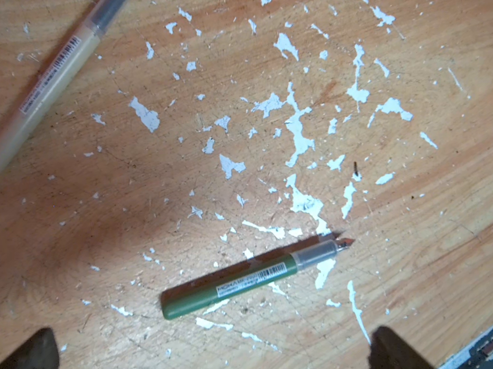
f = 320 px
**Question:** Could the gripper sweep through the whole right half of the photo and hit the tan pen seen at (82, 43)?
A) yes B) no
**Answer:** B) no

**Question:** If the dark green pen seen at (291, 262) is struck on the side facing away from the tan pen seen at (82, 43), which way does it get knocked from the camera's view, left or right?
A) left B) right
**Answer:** A) left

